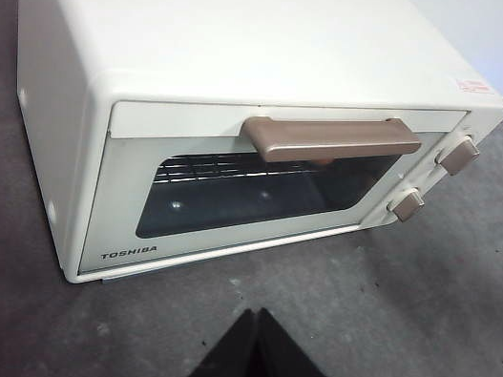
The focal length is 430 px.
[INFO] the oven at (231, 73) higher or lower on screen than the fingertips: higher
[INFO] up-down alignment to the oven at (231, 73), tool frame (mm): up by 61
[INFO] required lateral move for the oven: left
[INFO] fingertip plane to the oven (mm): 143
